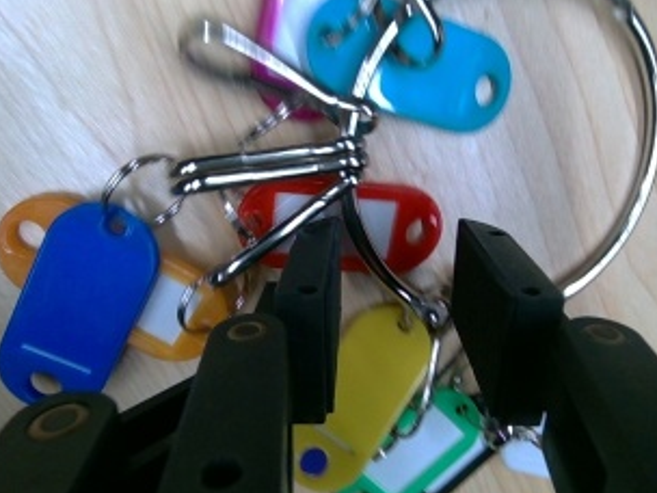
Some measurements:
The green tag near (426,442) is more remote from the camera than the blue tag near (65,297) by 2.9 cm.
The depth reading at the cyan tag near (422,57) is 9.6 cm.
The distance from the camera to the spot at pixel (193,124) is 9.8 cm.
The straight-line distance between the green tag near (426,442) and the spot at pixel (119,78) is 11.4 cm.
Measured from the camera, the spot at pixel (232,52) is 9.5 cm away.
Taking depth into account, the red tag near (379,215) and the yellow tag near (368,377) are 3.9 cm apart.
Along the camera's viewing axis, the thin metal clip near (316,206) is 10.1 cm out.
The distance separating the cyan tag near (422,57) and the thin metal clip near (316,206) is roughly 3.8 cm.
